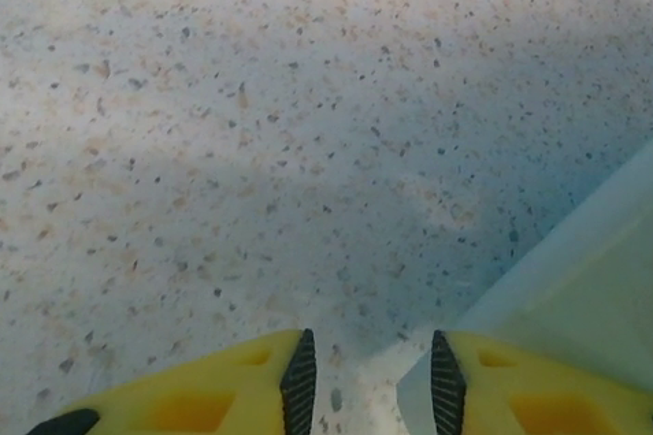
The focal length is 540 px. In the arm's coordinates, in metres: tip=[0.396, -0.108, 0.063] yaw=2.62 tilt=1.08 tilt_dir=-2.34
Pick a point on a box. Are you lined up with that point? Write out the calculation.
Box: at (641, 272)
Going straight down, the gripper lands at: (288, 398)
Gap right in the image ≈ 0.015 m
Gap up in the image ≈ 0.003 m
Image right, in the arm's axes = (cos(yaw), sin(yaw)) = (cos(2.62), sin(2.62)) = (-0.867, 0.498)
Image up, in the arm's axes = (-sin(yaw), cos(yaw)) = (-0.498, -0.867)
Move = gap right × image right + gap up × image up = 0.015 × (-0.867, 0.498) + 0.003 × (-0.498, -0.867) = (-0.014, 0.005) m
Goal = tip + move = (0.396, -0.108) + (-0.014, 0.005) = (0.382, -0.103) m
Length of the move = √((-0.014)² + 0.005²) = 0.015 m
Lined up (within 0.02 m)? 0.015 < 0.02, so yes
